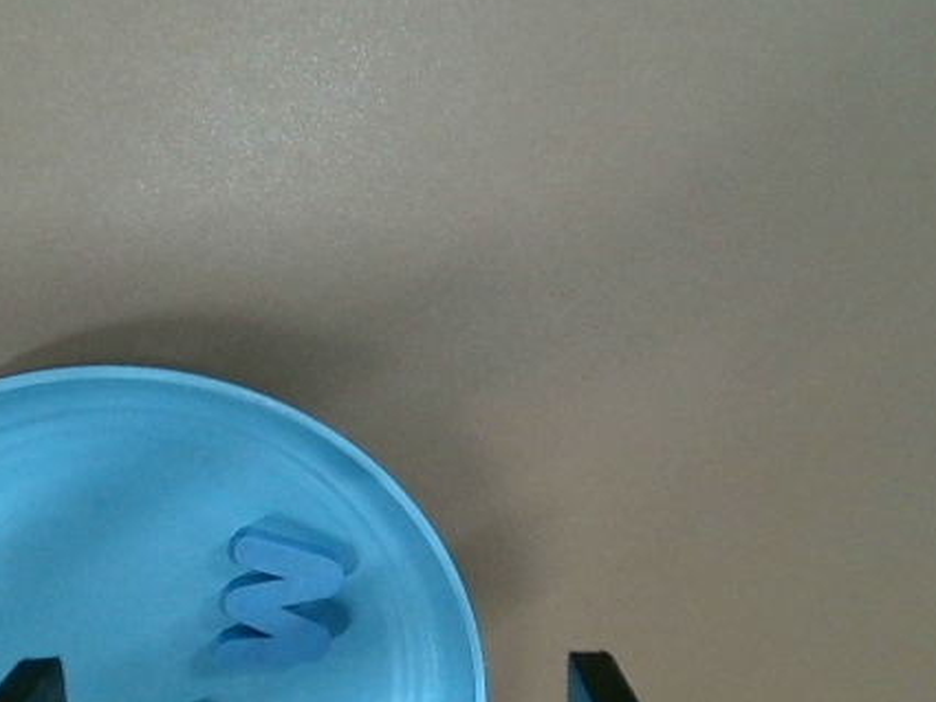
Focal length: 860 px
How far does the hand have to reach forward to get level with the blue plate located at (49, 511), in millimeters? 65 millimetres.
Side offset from my fingertips to the blue plate located at (49, 511), in millimeters? Left: 75 millimetres.
From the wrist camera's point of view, how high or low is the blue plate located at (49, 511) relative to the gripper's aim, in millimeters? Up: 11 millimetres.
